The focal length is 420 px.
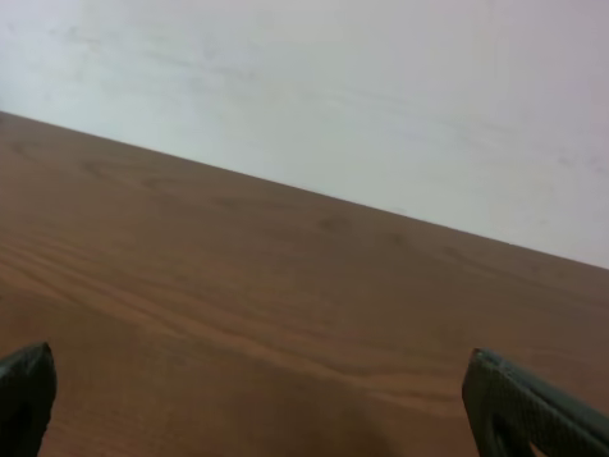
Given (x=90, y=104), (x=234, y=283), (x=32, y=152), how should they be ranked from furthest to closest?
(x=90, y=104) > (x=32, y=152) > (x=234, y=283)

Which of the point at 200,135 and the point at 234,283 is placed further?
the point at 200,135

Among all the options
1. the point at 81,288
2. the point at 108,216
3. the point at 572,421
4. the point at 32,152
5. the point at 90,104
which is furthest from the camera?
the point at 90,104

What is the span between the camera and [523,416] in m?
0.08

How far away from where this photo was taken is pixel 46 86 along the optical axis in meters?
0.59

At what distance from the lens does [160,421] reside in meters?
0.25

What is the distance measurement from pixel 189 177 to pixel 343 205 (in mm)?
219

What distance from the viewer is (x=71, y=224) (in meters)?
0.41

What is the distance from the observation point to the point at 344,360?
34.2 cm

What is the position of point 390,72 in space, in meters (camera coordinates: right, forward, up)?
(0.106, 0.528, 0.194)

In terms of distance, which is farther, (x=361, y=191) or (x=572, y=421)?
(x=361, y=191)

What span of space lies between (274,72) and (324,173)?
153 millimetres

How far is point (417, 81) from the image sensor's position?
0.53 meters

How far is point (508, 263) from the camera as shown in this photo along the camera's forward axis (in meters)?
0.56

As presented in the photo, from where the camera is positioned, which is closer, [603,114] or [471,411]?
[471,411]

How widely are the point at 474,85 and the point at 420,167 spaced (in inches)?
4.58

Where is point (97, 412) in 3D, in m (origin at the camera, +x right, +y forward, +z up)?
(-0.130, 0.247, -0.116)

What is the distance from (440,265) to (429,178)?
13.1cm

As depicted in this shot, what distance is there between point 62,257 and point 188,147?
290mm

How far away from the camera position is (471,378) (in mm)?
97

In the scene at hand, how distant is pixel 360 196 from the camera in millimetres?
607

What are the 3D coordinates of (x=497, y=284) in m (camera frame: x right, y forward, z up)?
(0.221, 0.507, -0.065)

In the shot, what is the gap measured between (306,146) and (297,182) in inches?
2.17
